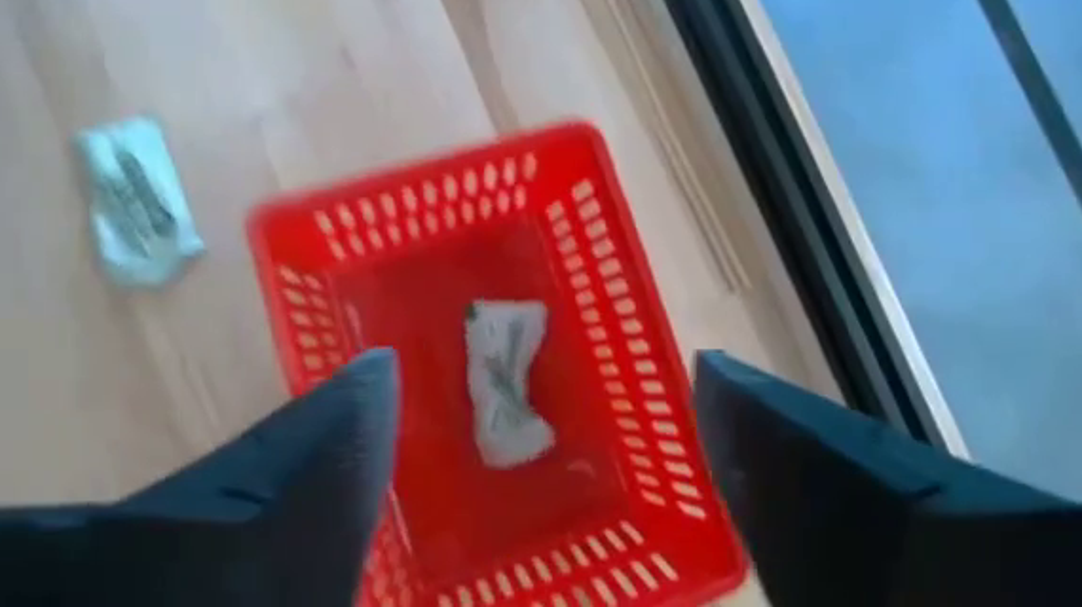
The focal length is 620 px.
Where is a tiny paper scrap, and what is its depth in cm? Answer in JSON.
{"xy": [145, 234], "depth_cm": 22.1}
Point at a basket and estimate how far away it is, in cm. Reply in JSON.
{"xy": [591, 528], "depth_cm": 22.4}
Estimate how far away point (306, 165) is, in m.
0.237
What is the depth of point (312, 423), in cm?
7.6
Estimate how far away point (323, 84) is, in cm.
24.3
